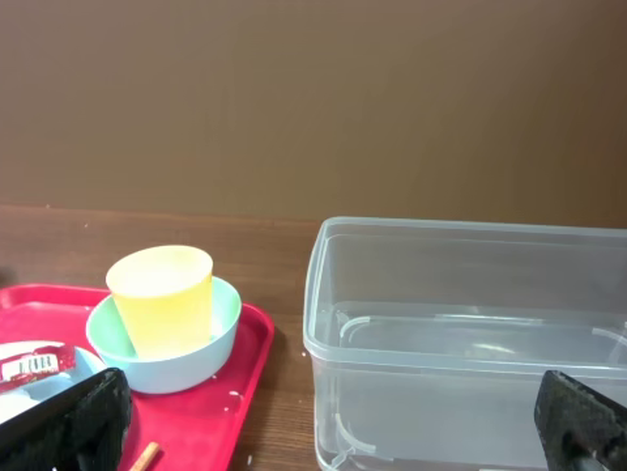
Query: Moving forward 9cm along where it's aimed, does the hand stay short of the red tray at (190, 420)?
Result: Yes.
Query: How far across, left or right, is the cup at (158, 280) from the jaws? Use a full sentence.
Result: The lateral offset of the cup at (158, 280) from the gripper fingertips is 12.8cm left.
Query: How far in front of the end effector tip, along its axis, is the bowl at (158, 374)? Use a full sentence.
Result: The remaining forward travel before the fingers are even with the bowl at (158, 374) is 15.9cm.
Query: how far in front of the tool tip is the cup at (158, 280), along the approach
Use a full sentence.
Result: The approach depth from the fingertips to the cup at (158, 280) is about 19.3cm.
Query: How far should the hand move laterally to line up with the red tray? Use a full sentence.
Result: To be in line with the red tray, the fingertips should slide 10.3cm left.
Query: Where does the bowl at (158, 374) sit laterally compared with the fingertips? Use a full sentence.
Result: The horizontal offset in the image from the tool tip to the bowl at (158, 374) is 12.5cm left.
Query: In camera terms, does the TCP go up or down to point at the red tray? Use a full sentence.
Result: In this camera frame, the fingers aim at the red tray once they move down.
